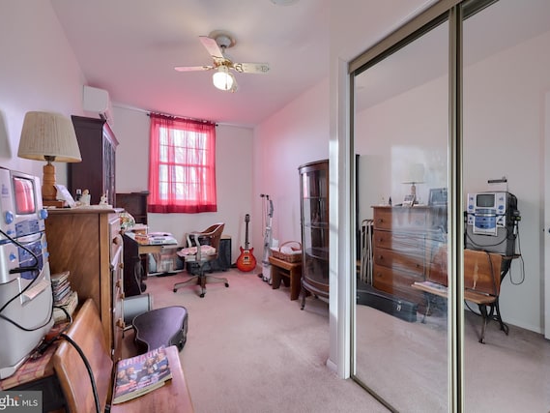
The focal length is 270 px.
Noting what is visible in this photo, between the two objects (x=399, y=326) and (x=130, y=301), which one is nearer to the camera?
(x=399, y=326)

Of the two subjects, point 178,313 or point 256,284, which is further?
point 256,284

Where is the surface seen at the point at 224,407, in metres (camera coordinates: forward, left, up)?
(1.61, 0.30, -1.21)

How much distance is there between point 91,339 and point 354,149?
1.81m

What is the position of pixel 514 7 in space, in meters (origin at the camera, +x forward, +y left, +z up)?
(1.36, -1.27, 1.05)

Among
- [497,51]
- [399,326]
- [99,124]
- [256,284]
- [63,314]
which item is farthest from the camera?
[256,284]

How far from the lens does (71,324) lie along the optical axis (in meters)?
1.04

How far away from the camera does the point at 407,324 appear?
6.99ft

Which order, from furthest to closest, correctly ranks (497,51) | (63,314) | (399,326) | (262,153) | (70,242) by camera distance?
(262,153)
(399,326)
(497,51)
(70,242)
(63,314)

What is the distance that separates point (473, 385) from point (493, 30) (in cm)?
210

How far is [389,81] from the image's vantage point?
1.98 meters

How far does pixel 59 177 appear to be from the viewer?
2.41 meters

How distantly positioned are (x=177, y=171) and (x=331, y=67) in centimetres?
347

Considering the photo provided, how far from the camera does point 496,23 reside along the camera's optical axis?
141 cm

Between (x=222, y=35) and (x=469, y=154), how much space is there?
2244 mm

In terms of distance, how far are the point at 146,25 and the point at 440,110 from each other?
2431mm

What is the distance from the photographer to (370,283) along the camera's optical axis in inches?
94.3

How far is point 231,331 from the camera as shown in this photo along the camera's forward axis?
255cm

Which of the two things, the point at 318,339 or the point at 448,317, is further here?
the point at 318,339

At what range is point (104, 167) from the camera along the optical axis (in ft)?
8.91

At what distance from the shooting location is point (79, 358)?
3.15 ft

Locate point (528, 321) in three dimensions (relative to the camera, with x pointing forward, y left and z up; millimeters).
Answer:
(1646, -1624, -736)

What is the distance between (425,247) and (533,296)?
664 millimetres
